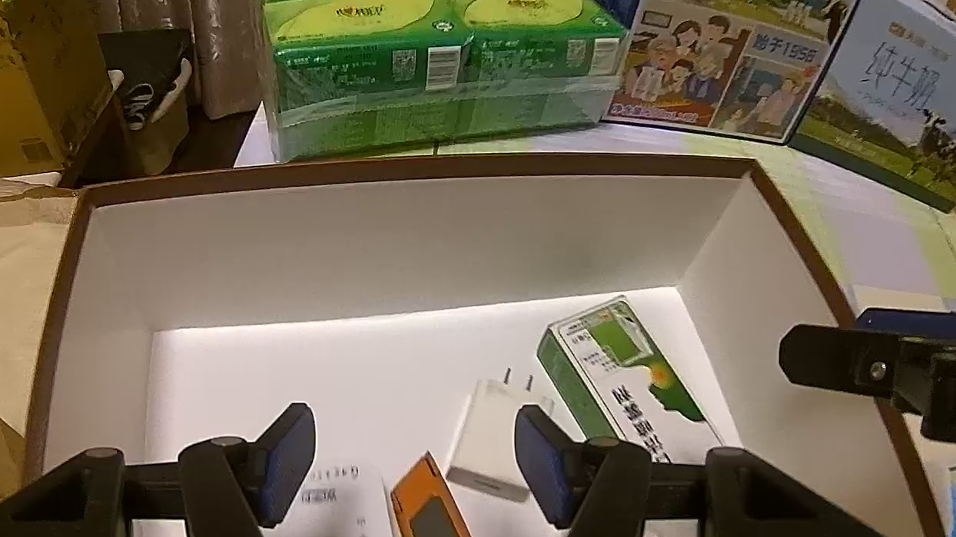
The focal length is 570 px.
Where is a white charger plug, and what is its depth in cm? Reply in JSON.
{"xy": [496, 439], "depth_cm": 26.2}
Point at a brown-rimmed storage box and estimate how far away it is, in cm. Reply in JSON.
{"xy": [69, 295], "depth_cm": 19.6}
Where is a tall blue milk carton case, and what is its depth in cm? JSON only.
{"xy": [737, 11], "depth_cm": 37.3}
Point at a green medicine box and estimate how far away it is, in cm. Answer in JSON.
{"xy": [631, 384], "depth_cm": 27.8}
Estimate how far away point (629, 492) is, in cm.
8.0
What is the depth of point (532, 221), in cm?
28.2
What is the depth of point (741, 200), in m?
0.284
